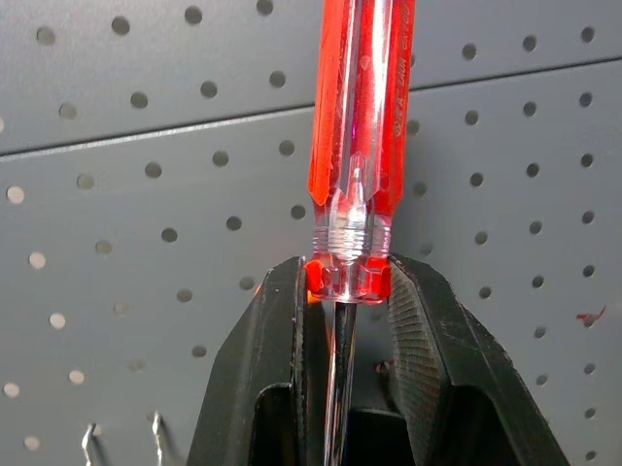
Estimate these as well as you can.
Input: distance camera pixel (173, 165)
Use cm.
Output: approx. 15.4 cm
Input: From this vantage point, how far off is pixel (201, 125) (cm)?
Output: approx. 15.3 cm
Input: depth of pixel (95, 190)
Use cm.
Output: approx. 15.2 cm
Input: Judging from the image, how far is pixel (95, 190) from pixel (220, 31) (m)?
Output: approx. 0.080 m
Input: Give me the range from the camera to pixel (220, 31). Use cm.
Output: approx. 14.8 cm
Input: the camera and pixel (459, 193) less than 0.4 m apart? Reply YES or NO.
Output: YES
